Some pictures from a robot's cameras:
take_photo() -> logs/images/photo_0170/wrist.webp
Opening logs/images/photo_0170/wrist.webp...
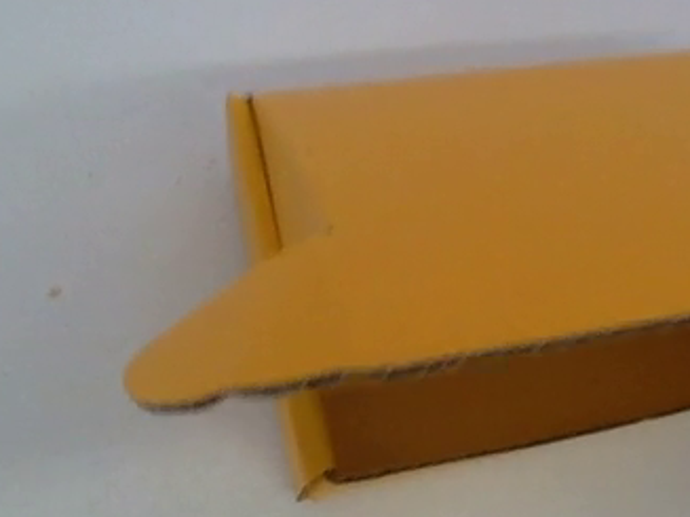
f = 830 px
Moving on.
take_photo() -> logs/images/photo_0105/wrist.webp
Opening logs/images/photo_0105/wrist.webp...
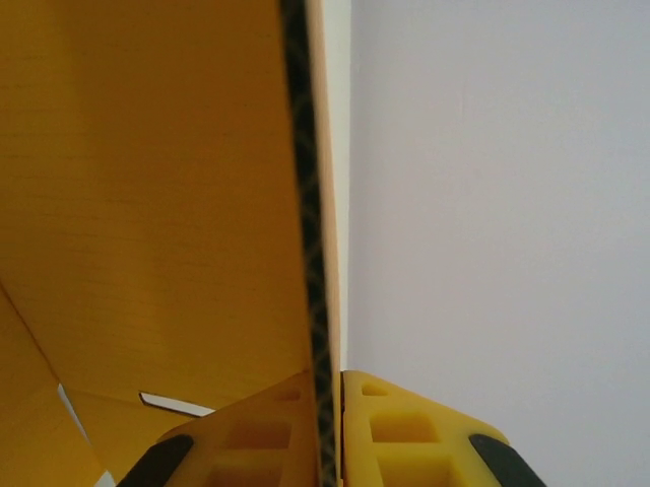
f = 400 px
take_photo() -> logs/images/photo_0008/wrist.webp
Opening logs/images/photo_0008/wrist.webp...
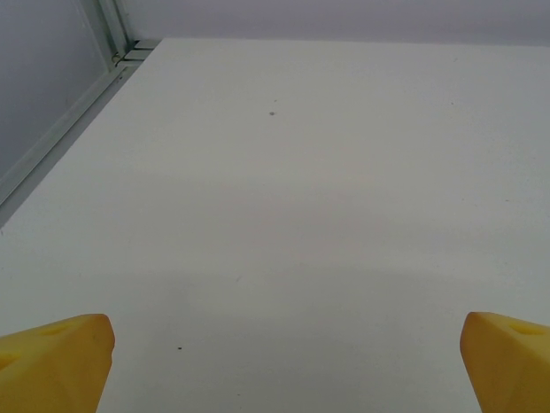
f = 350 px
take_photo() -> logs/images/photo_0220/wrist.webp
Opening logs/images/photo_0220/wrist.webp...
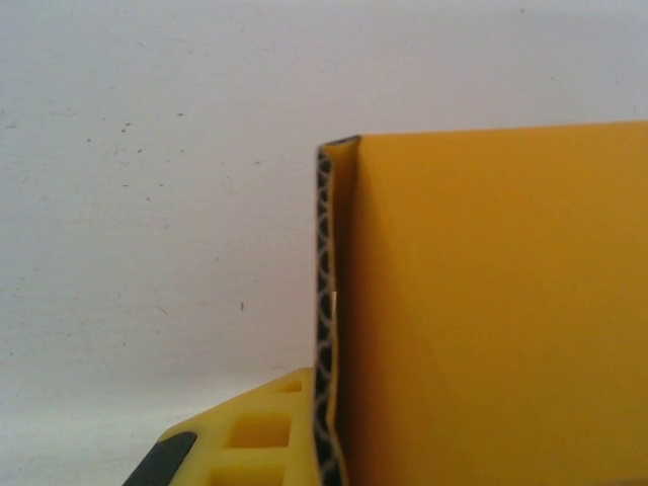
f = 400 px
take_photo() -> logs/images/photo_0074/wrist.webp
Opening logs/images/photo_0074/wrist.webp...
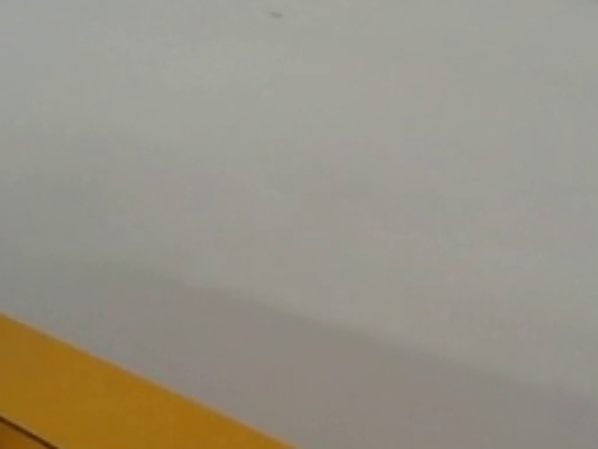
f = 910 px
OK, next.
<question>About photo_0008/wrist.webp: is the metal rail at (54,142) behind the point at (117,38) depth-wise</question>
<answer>no</answer>
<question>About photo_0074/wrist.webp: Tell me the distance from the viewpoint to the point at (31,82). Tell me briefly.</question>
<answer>Its depth is about 50.2 cm.</answer>
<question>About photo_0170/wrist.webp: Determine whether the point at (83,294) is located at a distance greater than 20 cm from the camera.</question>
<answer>yes</answer>
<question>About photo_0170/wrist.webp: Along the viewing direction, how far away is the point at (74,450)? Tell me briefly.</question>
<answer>About 22.4 cm.</answer>
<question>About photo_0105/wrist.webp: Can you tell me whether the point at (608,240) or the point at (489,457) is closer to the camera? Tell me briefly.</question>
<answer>The point at (489,457), it seems.</answer>
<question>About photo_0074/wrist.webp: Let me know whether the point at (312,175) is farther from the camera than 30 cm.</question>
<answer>yes</answer>
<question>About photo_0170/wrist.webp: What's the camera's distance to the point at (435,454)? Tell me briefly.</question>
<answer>Depth: 23.0 cm.</answer>
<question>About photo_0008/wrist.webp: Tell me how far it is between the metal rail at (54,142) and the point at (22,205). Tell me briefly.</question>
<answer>My estimate is 9.6 cm.</answer>
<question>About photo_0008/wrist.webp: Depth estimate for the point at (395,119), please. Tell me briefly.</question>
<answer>Depth: 28.1 cm.</answer>
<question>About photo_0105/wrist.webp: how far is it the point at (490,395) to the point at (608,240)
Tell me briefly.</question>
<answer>Around 24.3 cm, point to point.</answer>
